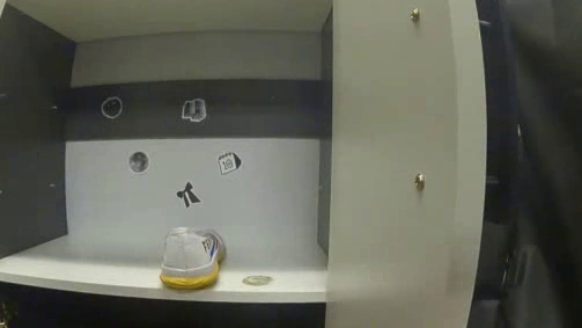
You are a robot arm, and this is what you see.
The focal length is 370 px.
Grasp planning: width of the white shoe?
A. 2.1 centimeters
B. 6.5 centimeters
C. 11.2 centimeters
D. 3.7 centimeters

B

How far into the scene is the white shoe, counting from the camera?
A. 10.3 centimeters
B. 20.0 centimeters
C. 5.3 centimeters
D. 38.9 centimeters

D

